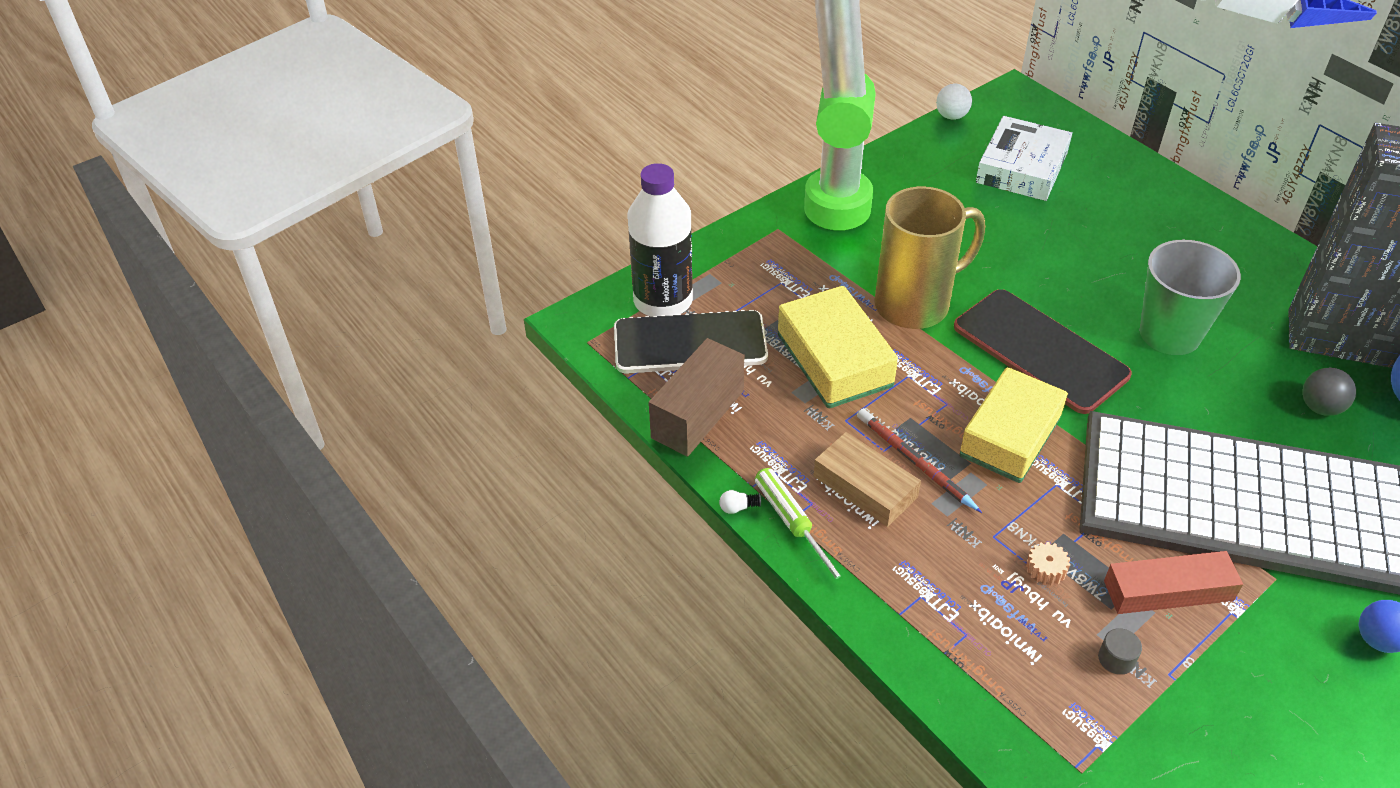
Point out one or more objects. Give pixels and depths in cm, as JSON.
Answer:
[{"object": "phone", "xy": [1043, 349], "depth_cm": 117.8}, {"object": "block", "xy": [867, 478], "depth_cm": 105.5}]

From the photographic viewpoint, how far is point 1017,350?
46.35 inches

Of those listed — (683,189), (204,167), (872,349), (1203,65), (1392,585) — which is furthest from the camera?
(683,189)

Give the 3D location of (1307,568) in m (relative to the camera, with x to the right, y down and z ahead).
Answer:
(0.485, 0.139, 1.002)

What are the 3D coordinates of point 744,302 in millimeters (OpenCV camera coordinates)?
(44, -90, 1236)

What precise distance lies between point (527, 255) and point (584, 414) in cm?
42.3

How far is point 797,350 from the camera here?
3.822 feet

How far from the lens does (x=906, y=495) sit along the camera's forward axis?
104.4cm

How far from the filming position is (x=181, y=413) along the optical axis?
6.908ft

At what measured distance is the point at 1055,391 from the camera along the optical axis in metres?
1.101

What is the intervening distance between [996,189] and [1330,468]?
458mm

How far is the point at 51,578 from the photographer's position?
188.3 cm

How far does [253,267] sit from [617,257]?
2.524ft

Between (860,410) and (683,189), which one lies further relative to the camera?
(683,189)

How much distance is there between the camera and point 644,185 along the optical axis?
1128 mm

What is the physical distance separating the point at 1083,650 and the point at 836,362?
32.5 centimetres

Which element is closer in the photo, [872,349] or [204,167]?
[872,349]

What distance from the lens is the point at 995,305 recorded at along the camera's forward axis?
1.219 m
